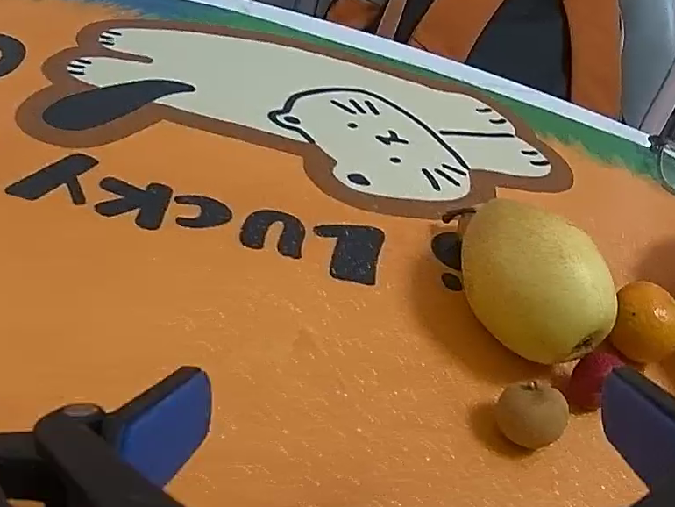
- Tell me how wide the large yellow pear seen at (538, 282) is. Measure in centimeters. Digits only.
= 7.8
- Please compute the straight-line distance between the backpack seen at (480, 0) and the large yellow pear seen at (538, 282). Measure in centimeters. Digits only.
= 54.7
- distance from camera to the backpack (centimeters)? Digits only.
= 72.4
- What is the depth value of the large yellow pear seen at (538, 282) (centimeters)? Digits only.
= 25.3
